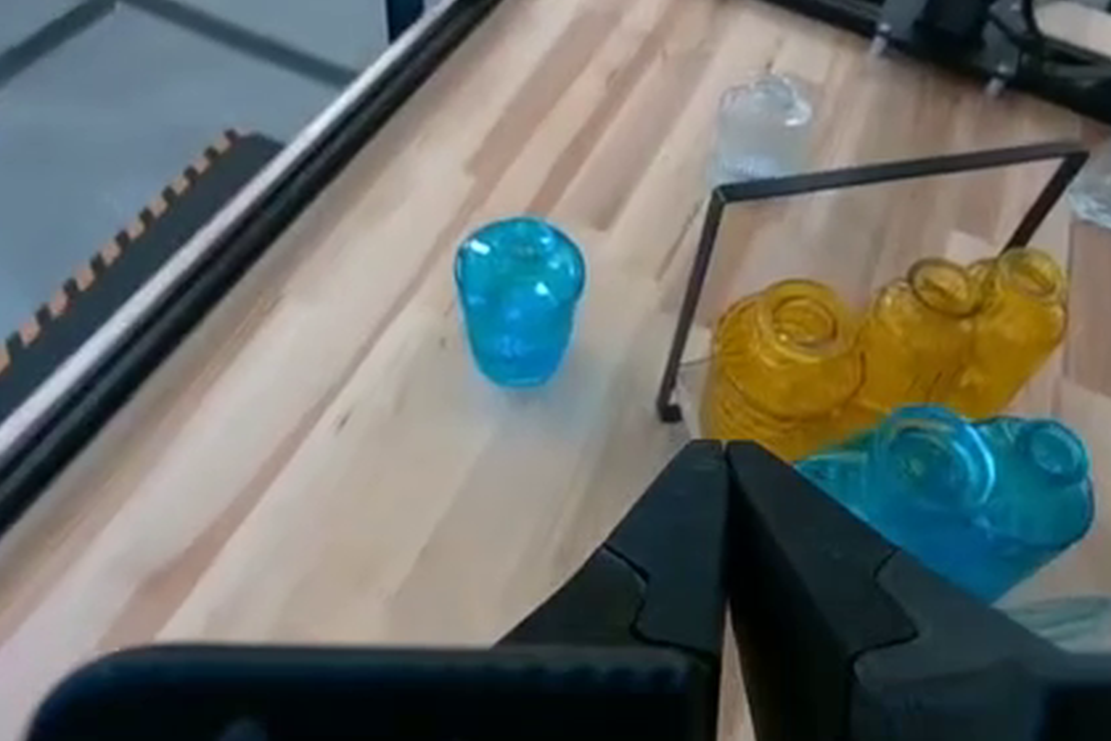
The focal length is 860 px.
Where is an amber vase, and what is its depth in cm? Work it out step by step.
Pixel: (786, 374)
Opposite edges: (716, 354), (862, 382)
Apparent span = sqrt((862 - 716)^2 + (382 - 354)^2) = 149 px
Physical span: about 6.7 cm
Depth = focal length * physical span / apparent span = 860 * 6.7 / 149 = 38.7 cm
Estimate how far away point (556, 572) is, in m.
0.445
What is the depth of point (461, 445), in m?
0.480
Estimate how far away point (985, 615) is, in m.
0.063
